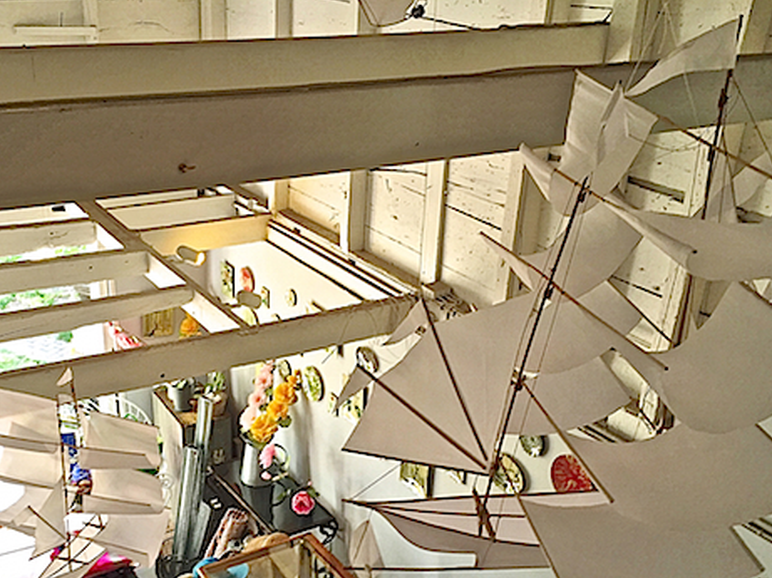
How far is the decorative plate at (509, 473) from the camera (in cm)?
416.8
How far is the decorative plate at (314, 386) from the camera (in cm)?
561.9
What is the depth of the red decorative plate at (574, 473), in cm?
379.1
